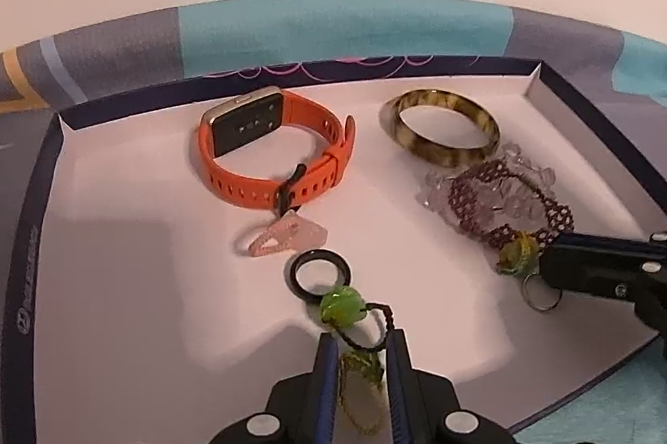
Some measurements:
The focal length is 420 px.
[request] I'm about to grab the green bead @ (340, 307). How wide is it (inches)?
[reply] Approximately 0.6in.
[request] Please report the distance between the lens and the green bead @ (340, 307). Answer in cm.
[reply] That's 13.5cm.
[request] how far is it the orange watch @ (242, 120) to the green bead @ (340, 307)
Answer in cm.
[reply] That's roughly 10.3cm.
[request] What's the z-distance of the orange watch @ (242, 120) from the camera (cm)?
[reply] About 18.3cm.
